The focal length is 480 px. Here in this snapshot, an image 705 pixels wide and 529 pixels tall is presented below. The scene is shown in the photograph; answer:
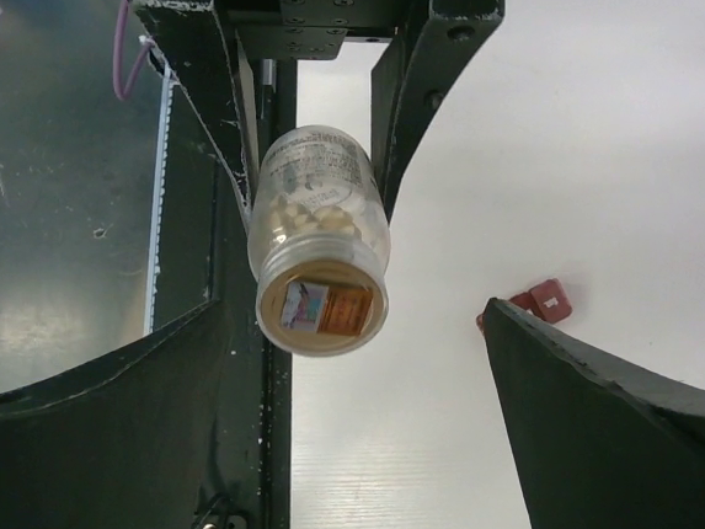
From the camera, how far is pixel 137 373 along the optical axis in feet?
0.295

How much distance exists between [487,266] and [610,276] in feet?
0.405

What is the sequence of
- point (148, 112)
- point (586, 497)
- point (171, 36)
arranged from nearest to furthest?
1. point (586, 497)
2. point (171, 36)
3. point (148, 112)

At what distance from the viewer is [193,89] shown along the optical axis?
15.4 centimetres

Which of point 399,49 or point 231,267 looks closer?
point 399,49

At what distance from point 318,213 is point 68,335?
471 millimetres

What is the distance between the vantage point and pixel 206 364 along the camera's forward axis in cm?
12.9

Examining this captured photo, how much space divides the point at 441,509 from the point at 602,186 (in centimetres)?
36.4

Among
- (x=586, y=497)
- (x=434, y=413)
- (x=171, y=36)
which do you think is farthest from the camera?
(x=434, y=413)

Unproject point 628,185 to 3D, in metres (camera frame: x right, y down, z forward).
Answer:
(0.290, -0.083, 0.496)

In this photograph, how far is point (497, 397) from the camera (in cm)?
46.8

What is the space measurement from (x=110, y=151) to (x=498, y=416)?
0.510 metres

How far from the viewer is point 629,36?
52.7 cm

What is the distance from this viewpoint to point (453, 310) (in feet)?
1.599

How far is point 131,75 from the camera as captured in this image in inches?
22.19

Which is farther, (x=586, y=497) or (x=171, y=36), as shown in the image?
(x=171, y=36)

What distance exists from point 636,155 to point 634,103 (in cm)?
6.1

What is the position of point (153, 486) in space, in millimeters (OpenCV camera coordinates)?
(-40, 44, 97)

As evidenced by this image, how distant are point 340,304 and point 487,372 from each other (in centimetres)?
36.7

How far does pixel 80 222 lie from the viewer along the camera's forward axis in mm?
537

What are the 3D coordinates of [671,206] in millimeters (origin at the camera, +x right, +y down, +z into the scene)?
(331, -61, 488)

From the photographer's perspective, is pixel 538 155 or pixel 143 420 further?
pixel 538 155

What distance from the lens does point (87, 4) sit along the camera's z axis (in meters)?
0.592
